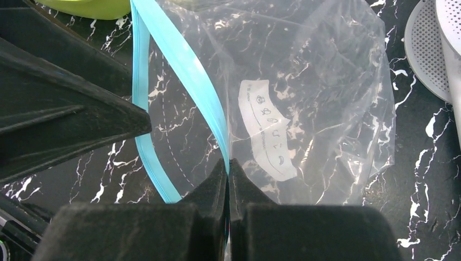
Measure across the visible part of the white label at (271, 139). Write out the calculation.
Physical size ≈ 14.5 cm
Opposite edges: (254, 80), (284, 181)
Apparent size = √((284 - 254)² + (181 - 80)²) = 105 px
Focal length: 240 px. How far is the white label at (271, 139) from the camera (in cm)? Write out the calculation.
Distance = focal length × physical size / apparent size = 240 × 14.5 / 105 = 33.1 cm
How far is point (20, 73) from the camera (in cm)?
9.4
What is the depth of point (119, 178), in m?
0.350
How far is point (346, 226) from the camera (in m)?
0.032
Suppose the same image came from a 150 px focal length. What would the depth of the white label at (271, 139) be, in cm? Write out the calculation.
Distance = focal length × physical size / apparent size = 150 × 14.5 / 105 = 20.7 cm
